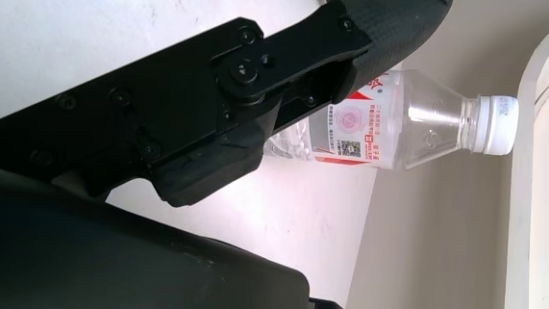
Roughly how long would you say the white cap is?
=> 1.2 inches, roughly.
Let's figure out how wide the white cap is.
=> I'd estimate 0.8 inches.
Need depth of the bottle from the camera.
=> The bottle sits about 7.9 inches away.
